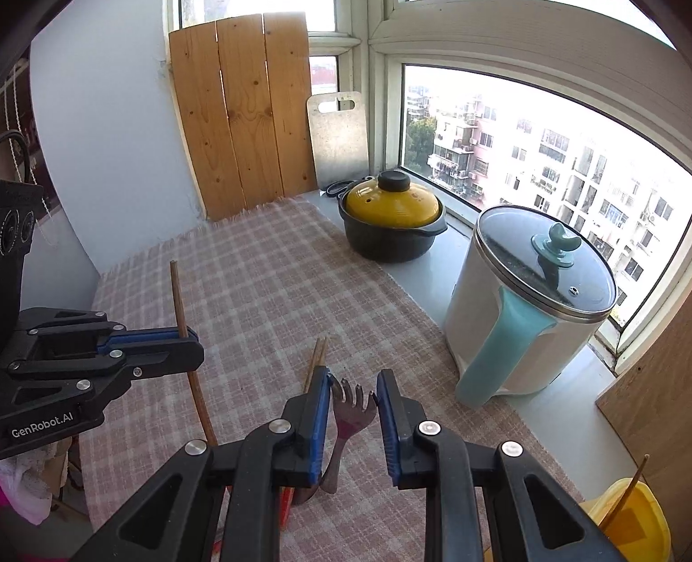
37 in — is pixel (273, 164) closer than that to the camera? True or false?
true
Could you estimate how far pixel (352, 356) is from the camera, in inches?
The depth is 12.1 in.
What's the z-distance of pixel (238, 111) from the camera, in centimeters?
Roughly 44.4 cm.
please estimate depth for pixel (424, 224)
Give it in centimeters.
Pixel (424, 224) sits about 38.1 cm away.
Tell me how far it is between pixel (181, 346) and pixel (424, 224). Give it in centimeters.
approx 34.6 cm
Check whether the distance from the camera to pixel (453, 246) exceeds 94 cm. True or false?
false
